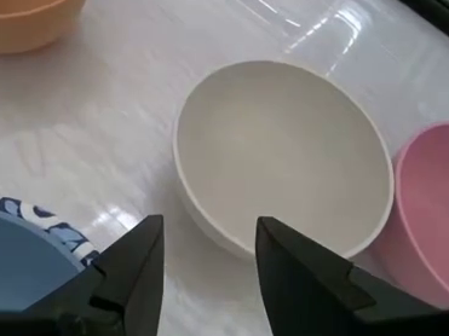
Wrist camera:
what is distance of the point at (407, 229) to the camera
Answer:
Approx. 26.1 centimetres.
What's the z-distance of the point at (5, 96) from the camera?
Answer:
Approx. 33.6 centimetres.
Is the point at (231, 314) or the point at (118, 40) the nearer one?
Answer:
The point at (231, 314).
